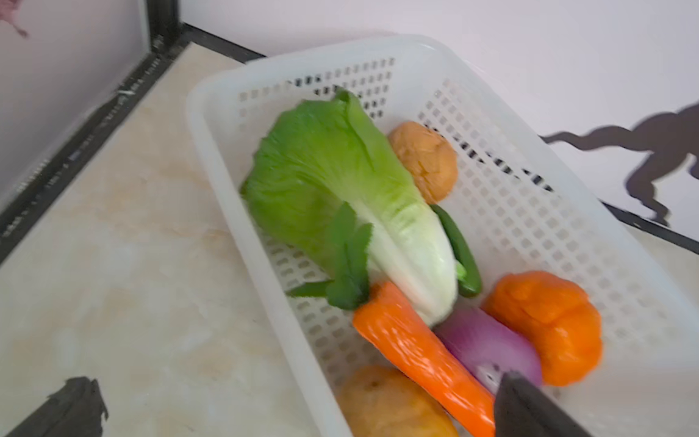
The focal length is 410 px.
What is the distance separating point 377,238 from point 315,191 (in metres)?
0.050

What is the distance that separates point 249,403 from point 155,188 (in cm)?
18.5

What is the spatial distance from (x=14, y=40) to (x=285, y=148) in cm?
24.1

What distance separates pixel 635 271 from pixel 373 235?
0.197m

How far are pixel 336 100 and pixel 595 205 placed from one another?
8.33 inches

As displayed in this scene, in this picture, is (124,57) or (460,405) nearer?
(460,405)

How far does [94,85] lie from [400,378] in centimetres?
40.1

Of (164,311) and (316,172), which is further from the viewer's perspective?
(164,311)

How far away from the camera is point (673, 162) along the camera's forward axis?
49.8 centimetres

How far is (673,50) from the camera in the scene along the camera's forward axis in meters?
0.413

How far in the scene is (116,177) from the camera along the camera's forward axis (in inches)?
13.33

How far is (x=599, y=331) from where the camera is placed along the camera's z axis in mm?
325

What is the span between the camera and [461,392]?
0.262m

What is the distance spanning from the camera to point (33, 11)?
28.9cm

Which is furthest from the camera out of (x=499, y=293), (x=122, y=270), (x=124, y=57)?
(x=124, y=57)

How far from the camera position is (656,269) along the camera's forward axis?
329mm

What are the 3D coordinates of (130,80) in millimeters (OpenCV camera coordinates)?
(-264, -155, 447)

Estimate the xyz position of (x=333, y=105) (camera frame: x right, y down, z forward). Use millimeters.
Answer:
(-12, -79, 294)

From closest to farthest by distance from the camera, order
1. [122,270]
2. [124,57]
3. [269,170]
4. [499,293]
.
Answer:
[269,170] → [122,270] → [499,293] → [124,57]

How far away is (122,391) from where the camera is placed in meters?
0.270

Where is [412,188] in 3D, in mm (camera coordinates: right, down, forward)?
(43, -22, 301)

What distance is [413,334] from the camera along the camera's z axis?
0.260 meters
